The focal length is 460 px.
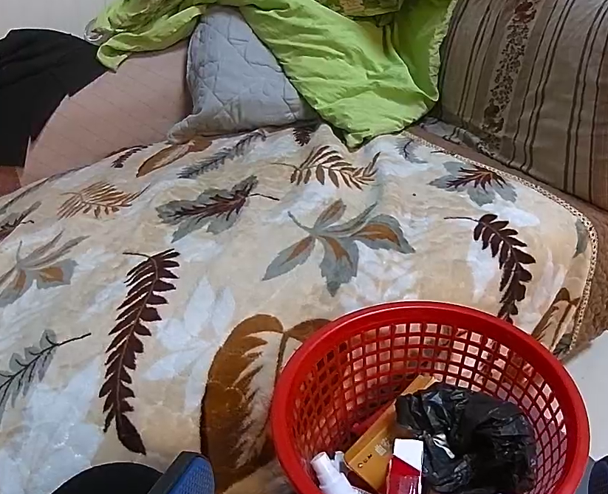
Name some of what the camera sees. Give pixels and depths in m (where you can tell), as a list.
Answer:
- striped cushion [558,97]: 0.554 m
- red mesh basket [351,362]
- red box [402,488]: 0.273 m
- black plastic bag [469,444]: 0.293 m
- small white bottle [340,484]: 0.303 m
- orange box [373,451]: 0.340 m

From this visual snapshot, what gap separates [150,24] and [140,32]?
1.11 inches

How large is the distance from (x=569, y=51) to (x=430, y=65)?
0.309m

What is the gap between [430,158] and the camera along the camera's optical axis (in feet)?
2.221

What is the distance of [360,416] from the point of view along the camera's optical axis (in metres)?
0.381

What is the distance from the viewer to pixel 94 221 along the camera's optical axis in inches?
22.19

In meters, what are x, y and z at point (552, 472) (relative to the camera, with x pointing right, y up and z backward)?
(0.162, -0.148, -0.241)

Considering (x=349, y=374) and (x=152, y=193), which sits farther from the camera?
(x=152, y=193)

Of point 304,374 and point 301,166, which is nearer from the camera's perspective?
point 304,374

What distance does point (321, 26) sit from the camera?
81.5 cm

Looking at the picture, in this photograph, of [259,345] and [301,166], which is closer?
[259,345]

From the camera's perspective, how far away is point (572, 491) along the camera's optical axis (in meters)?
0.197

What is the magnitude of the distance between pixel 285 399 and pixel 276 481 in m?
0.130

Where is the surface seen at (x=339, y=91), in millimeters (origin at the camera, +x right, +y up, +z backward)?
(55, 290, -808)

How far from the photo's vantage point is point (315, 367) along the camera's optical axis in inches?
12.76

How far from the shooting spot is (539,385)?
0.963ft

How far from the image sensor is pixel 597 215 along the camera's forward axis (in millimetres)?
515

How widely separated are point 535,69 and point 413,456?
0.598 metres
